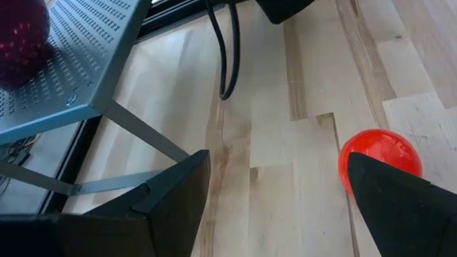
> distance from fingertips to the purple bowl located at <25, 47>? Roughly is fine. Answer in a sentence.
The gap between the jaw tips and the purple bowl is about 253 mm.
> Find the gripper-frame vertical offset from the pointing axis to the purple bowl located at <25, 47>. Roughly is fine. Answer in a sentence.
The up/down move of the end effector in its own frame that lines it up with the purple bowl located at <25, 47> is 36 mm up.
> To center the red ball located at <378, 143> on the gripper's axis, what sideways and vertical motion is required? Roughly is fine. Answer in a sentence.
To center the red ball located at <378, 143> on the tool axis, the gripper moves 73 mm right and 22 mm down.
